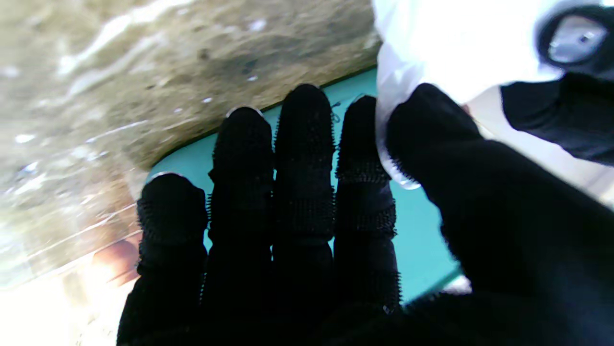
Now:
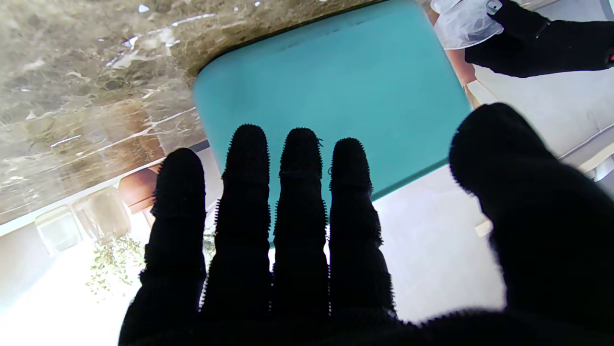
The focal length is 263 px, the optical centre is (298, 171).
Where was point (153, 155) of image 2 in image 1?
[125, 231]
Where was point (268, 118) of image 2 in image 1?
hidden
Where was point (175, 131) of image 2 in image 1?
hidden
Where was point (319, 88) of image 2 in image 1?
hidden
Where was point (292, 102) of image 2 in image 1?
hidden
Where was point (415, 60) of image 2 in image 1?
hidden
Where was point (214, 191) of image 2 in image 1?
hidden
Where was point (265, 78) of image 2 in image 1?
hidden
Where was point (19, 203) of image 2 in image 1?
out of view
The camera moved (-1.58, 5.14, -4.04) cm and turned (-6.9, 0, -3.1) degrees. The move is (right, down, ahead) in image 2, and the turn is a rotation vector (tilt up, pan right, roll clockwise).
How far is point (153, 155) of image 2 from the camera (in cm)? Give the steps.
Match in image 1: (125, 231)
Lens distortion: small
With the camera's turn undone = (125, 231) rotated by (6.9, 0, 3.1) degrees = (126, 189)
Shift in y = 189 - 155 = 34 px
Pixels from centre = 189 - 171 = 18 px
Depth = (focal length * move down - pixels from centre * move ahead) / shift = (263 * 5.14 - 18 * (-4.04)) / 34 = (1351.82 - (-72.72)) / 34 = 1424.54 / 34 = 41.9 cm
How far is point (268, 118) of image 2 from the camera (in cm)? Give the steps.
Match in image 1: hidden, so can't triangulate
Estimated depth: about 19.2 cm
